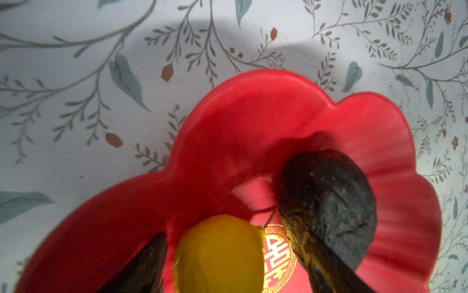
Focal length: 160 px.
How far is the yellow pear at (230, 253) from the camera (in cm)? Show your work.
Physical size ≈ 4.8 cm
Endpoints: (175, 253), (263, 253)
Size in pixels = 263 − 175 = 88 px
Depth = focal length × physical size ÷ size in pixels = 160 × 4.8 ÷ 88 = 8.7 cm
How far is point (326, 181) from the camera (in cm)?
9.1
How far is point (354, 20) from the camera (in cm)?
15.1
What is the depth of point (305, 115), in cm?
9.6
